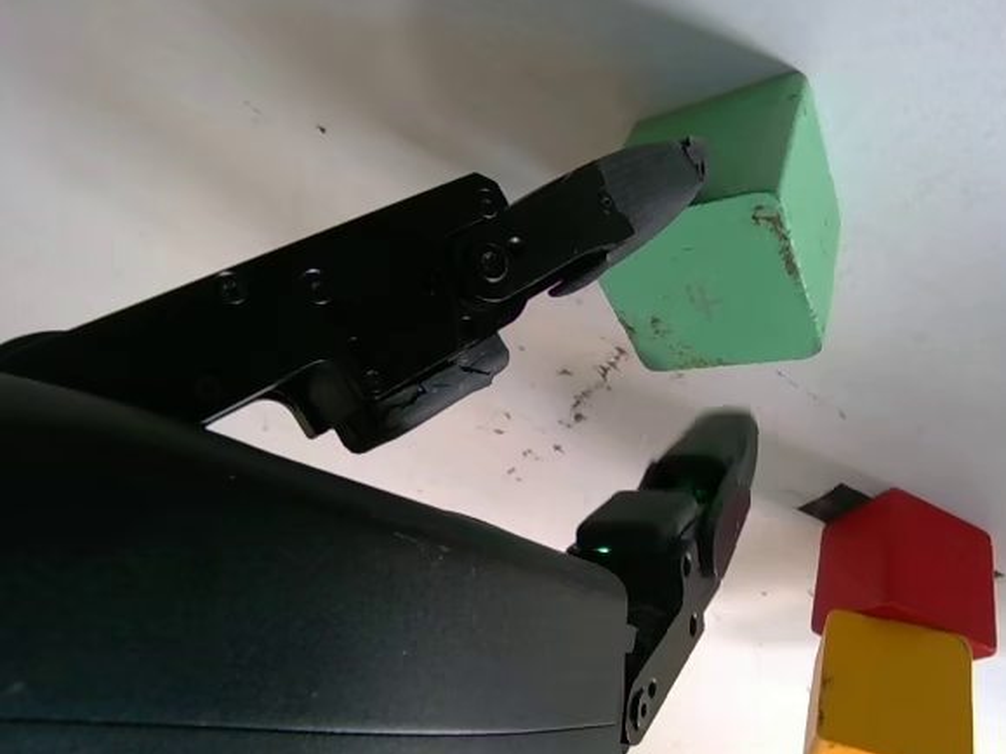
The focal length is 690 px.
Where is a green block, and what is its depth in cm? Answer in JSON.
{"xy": [730, 251], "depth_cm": 14.1}
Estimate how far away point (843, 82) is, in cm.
15.7
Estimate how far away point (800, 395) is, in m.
0.239
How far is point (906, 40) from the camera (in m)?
0.147
